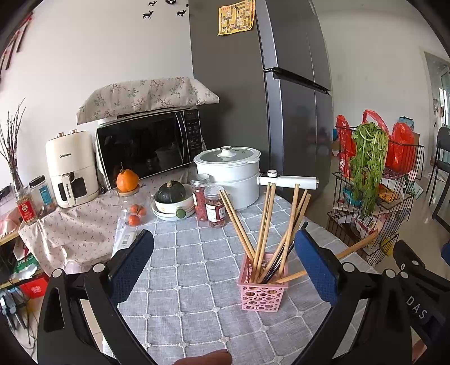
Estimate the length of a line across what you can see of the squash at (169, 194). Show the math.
True size ≈ 7.4 cm
Opposite edges: (169, 181), (170, 203)
Apparent size = √((170 - 169)² + (203 - 181)²) = 22 px
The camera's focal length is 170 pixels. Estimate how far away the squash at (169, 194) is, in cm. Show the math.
Depth = focal length · true size / apparent size = 170 · 7.4 / 22 = 57.2 cm
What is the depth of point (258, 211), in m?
0.573
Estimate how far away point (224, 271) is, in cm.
36.0
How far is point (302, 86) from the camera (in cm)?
69.4
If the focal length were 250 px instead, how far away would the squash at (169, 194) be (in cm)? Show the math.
Depth = focal length · true size / apparent size = 250 · 7.4 / 22 = 84.1 cm
